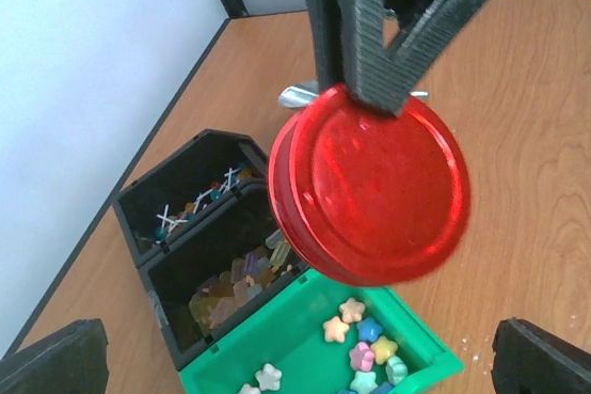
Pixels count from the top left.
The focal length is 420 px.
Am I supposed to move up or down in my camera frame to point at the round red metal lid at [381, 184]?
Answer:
Up, in its own frame.
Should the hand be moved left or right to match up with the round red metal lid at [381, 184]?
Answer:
Right.
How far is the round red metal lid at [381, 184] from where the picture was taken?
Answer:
It's 0.121 metres away.
